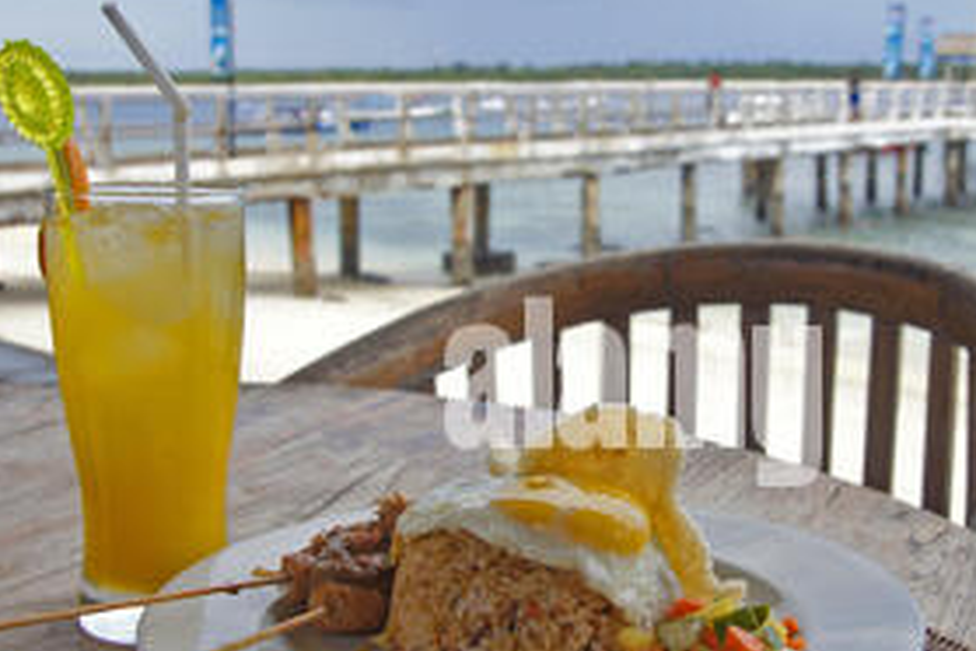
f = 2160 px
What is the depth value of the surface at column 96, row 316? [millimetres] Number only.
834

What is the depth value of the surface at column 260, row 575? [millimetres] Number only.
819

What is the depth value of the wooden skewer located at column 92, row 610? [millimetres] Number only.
751

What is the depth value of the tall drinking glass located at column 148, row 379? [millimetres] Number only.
844

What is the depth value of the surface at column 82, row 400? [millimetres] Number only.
853

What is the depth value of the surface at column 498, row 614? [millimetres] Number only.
758

